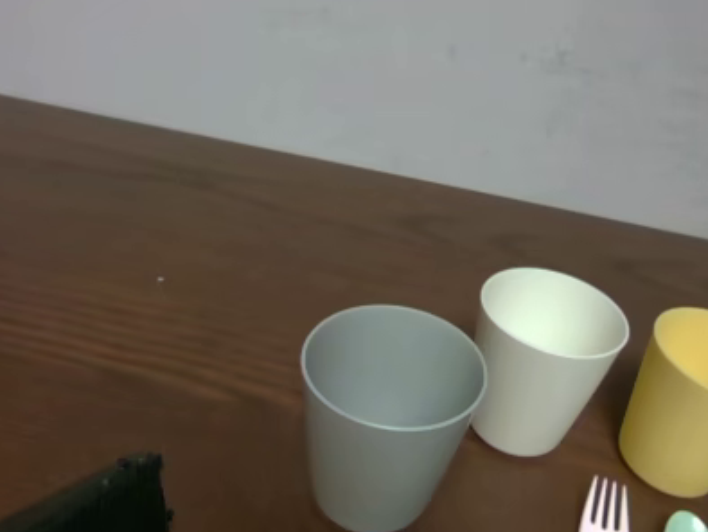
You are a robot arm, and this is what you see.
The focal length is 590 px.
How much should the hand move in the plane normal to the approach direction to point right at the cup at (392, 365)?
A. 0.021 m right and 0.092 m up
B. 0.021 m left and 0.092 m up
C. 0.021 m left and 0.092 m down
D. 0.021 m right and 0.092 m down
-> C
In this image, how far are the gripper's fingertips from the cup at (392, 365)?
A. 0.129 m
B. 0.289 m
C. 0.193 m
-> C
